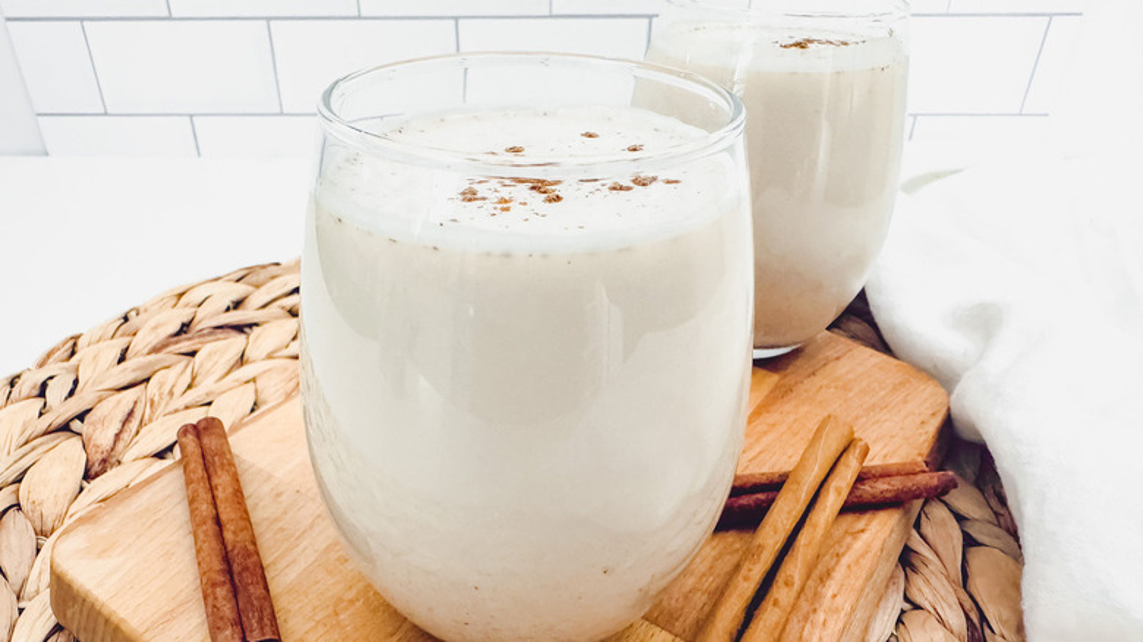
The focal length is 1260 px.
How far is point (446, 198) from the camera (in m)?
0.201
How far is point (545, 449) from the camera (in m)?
0.207
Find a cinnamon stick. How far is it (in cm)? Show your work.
Location: (856, 496)
Opposite edges: (718, 519), (956, 481)
Apparent size = √((956 − 718)² + (519 − 481)²) = 241 px
Actual size ≈ 5.5 cm
Depth = focal length × actual size / apparent size = 1260 × 5.5 / 241 = 28.8 cm
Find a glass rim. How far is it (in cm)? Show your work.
Location: (547, 163)
Opposite edges: (318, 119), (743, 122)
Apparent size = √((743 − 318)² + (122 − 119)²) = 425 px
Actual size ≈ 6.9 cm
Depth = focal length × actual size / apparent size = 1260 × 6.9 / 425 = 20.5 cm
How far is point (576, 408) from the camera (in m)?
0.206
